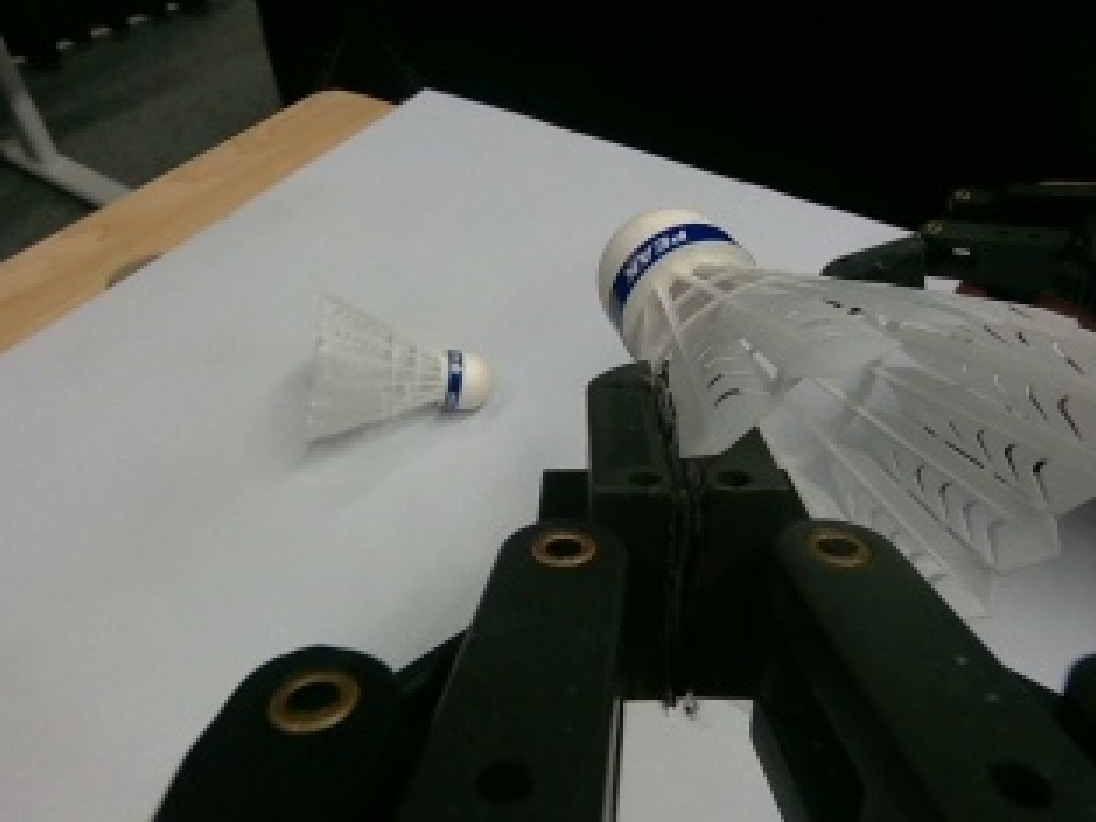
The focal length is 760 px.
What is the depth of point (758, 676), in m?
0.083
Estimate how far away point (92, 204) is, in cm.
151.3
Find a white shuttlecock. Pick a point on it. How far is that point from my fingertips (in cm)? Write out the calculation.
Where the fingertips would meet: pixel (654, 448), depth ~ 11.2 cm
White shuttlecock: pixel (379, 376), depth ~ 31.1 cm
Ahead = object depth - fingertip depth = 31.1 - 11.2 = 19.9 cm
Right of the fingertips ~ -9.3 cm
Down from the fingertips ~ -1.8 cm
Straight-line distance = sqrt(ahead**2 + right**2 + down**2) = sqrt(19.9**2 + (-9.3)**2 + (-1.8)**2) = 22.0 cm
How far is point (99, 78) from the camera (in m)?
1.917
